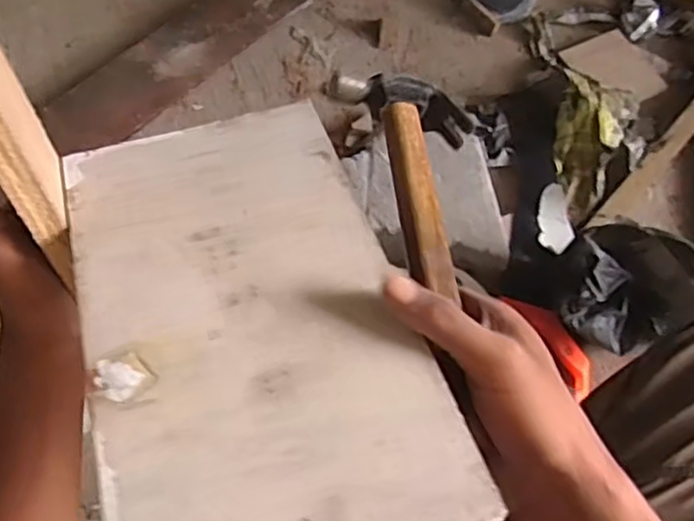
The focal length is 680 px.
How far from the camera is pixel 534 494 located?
0.320m

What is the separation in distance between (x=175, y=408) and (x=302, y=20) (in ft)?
2.896

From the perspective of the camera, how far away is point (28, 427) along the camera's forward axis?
0.356 m

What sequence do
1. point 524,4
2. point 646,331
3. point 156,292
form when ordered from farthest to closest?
point 524,4, point 646,331, point 156,292

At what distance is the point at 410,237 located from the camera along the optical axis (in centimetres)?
38.3

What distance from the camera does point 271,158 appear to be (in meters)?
0.373

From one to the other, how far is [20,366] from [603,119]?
0.829 metres

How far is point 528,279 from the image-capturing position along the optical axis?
80.8 centimetres

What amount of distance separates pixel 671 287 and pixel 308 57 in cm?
58.8

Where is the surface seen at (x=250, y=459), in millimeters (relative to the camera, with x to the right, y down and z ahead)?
(-40, 80, 282)

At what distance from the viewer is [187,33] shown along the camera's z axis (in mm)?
982

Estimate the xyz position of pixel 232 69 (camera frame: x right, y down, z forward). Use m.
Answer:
(-0.177, -0.293, 1.008)

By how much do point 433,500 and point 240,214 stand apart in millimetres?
165

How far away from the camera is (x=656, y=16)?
1078 mm

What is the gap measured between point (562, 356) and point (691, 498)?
0.341 meters

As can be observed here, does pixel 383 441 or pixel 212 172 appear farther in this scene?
pixel 212 172

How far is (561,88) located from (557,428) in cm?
75.8

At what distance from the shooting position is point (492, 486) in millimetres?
280

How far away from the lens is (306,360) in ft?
1.010

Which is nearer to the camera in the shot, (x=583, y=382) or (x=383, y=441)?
(x=383, y=441)

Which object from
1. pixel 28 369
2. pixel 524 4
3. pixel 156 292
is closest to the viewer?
pixel 156 292

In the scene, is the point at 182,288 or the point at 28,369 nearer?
the point at 182,288

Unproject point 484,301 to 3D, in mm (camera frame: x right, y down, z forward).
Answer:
(69, 20, 356)
